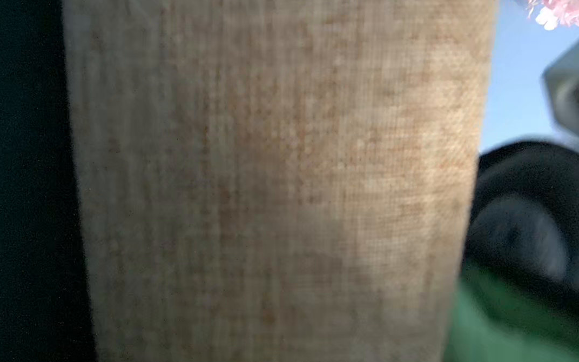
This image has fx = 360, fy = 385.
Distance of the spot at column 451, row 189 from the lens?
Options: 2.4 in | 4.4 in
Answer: 2.4 in
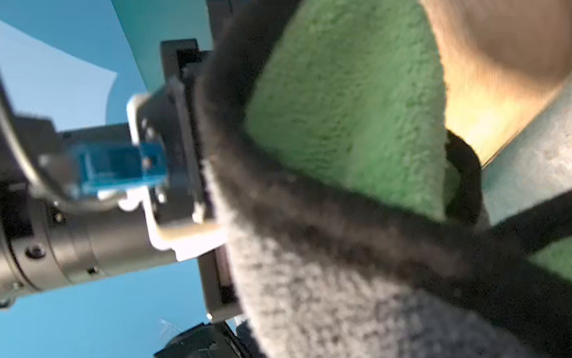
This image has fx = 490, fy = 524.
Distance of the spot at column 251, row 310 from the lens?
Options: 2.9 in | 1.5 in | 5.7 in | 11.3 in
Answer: 2.9 in
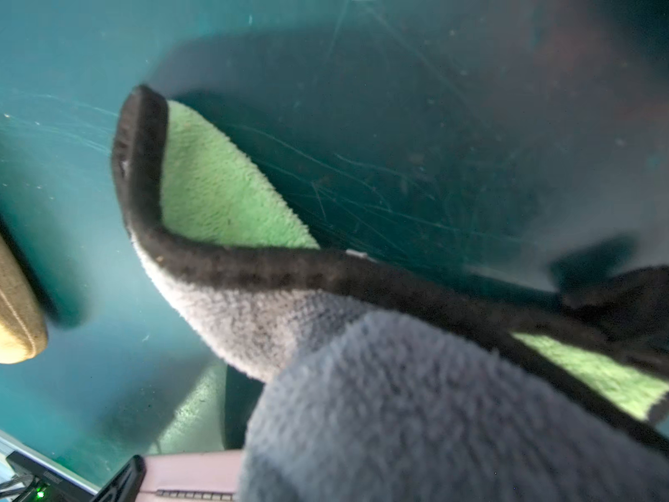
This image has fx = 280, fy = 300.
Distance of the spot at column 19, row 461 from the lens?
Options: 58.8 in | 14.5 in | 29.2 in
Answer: 14.5 in
